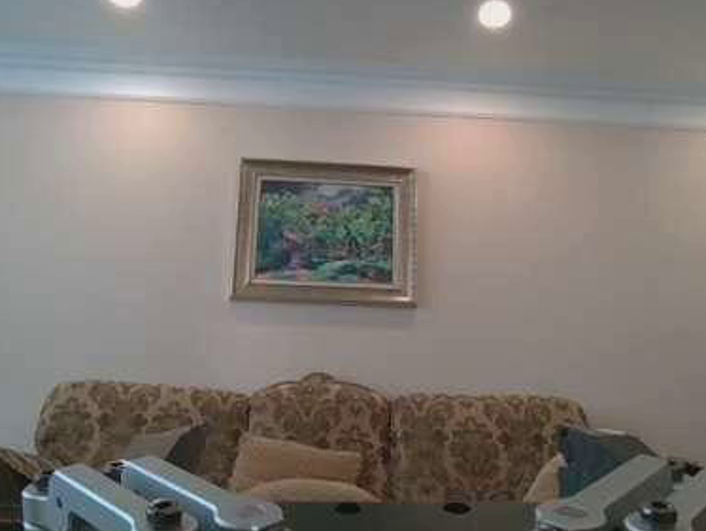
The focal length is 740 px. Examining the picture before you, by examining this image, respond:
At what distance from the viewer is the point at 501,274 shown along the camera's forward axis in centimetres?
330.9

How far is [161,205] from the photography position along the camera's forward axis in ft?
10.743

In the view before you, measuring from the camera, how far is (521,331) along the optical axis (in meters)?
3.227

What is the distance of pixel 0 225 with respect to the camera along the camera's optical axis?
3179mm

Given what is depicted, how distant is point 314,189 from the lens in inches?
131.77

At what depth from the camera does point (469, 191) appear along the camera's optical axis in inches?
134.93

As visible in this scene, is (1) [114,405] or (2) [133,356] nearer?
(1) [114,405]

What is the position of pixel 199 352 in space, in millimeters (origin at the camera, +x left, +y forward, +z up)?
(643, 3079, -362)

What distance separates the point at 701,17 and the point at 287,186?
1932mm

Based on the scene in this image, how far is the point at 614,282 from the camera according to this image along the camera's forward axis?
3.340m

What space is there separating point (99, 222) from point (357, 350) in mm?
1262

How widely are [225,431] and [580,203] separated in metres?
1.933

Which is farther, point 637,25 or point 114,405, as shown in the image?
point 637,25

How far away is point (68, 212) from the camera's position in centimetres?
322.6

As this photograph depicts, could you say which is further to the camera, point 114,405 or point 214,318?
point 214,318

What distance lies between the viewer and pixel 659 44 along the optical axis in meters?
3.336

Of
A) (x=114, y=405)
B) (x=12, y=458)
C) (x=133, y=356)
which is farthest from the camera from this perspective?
(x=133, y=356)

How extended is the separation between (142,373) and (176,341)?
0.189 m

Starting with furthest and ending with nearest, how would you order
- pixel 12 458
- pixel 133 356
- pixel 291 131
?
1. pixel 291 131
2. pixel 133 356
3. pixel 12 458

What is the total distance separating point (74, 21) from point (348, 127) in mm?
1303

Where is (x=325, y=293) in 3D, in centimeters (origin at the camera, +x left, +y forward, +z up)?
(12.0, 320.7, -12.2)

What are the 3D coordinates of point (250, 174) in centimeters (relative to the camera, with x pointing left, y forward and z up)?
(46.6, 334.2, 41.1)

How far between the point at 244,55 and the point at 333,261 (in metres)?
1.077
